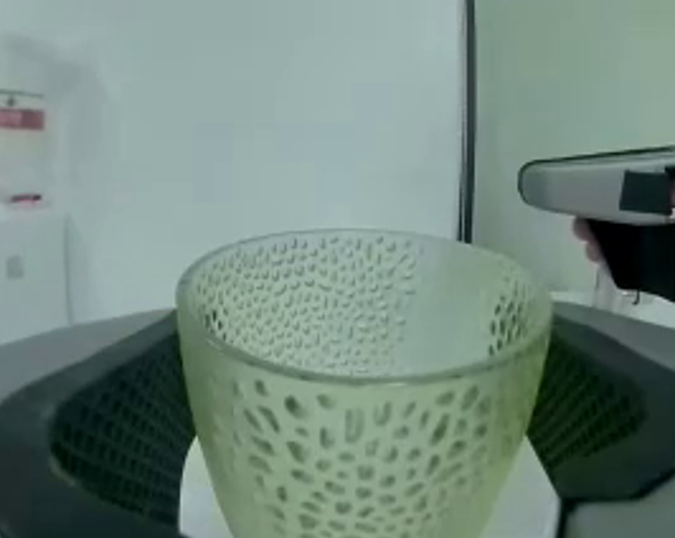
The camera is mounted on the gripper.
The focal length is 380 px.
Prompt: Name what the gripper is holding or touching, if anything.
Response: A pale green, textured cup

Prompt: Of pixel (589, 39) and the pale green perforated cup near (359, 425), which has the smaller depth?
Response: the pale green perforated cup near (359, 425)

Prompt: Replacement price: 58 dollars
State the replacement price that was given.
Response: The replacement price is 58 dollars.

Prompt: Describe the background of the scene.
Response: Plain, pale walls indoors

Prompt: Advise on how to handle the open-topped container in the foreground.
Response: Grip it gently but securely by its sides, since it could break if squeezed hard or dropped.

